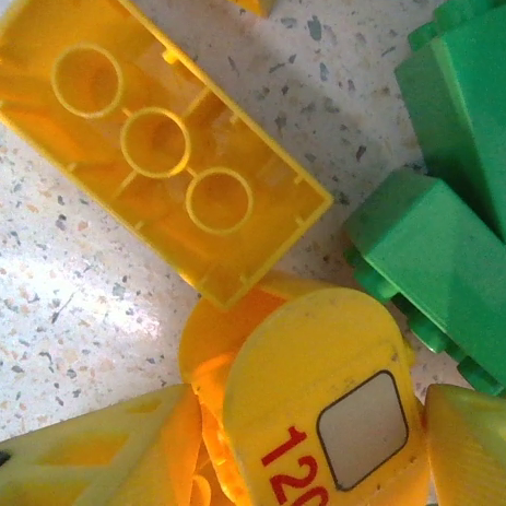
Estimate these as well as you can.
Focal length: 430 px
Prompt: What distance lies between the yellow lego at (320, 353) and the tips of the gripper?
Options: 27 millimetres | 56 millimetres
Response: 27 millimetres

